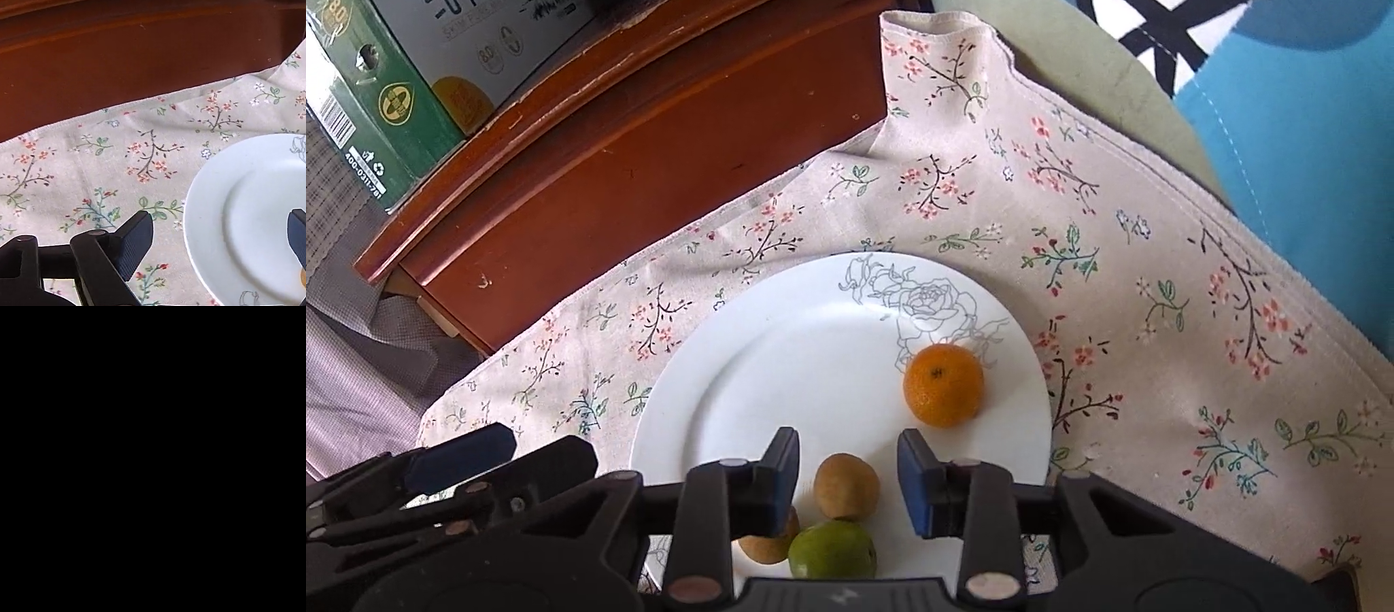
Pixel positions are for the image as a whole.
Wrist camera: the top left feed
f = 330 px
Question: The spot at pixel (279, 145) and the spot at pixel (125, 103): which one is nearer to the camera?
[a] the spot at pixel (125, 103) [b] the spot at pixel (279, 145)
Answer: b

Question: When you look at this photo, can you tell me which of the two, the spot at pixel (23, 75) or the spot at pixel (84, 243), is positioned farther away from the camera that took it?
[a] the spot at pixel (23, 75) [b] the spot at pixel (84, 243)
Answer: a

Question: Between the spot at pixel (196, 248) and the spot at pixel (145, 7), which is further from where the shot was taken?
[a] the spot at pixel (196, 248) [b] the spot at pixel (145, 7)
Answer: b

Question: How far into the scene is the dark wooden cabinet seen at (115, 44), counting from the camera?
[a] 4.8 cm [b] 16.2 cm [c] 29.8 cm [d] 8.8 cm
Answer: c

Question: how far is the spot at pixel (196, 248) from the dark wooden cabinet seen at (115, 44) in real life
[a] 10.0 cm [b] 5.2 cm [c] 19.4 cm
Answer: c

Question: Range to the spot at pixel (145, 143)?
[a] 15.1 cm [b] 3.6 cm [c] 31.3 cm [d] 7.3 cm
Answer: c

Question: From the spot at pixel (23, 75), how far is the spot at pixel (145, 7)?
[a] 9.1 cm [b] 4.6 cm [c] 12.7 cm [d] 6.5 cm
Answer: c

